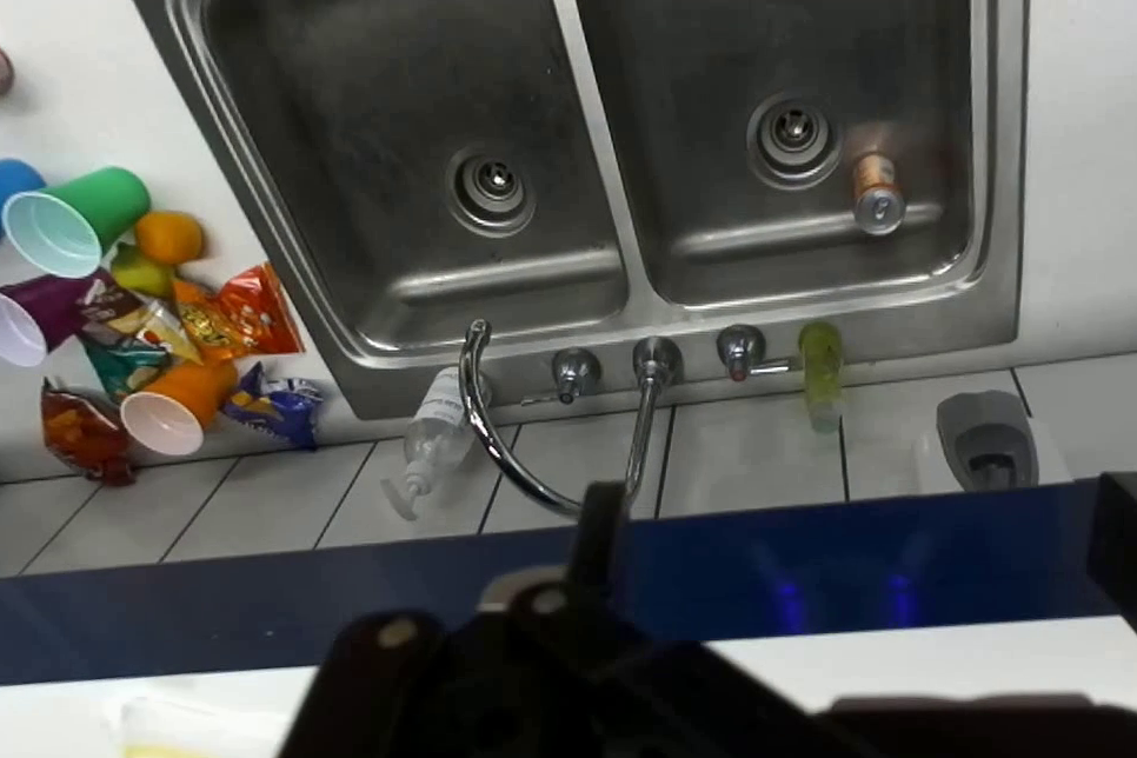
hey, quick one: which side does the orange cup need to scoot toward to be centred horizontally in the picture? right
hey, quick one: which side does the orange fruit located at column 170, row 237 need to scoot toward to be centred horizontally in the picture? right
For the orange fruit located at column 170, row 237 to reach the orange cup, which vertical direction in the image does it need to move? down
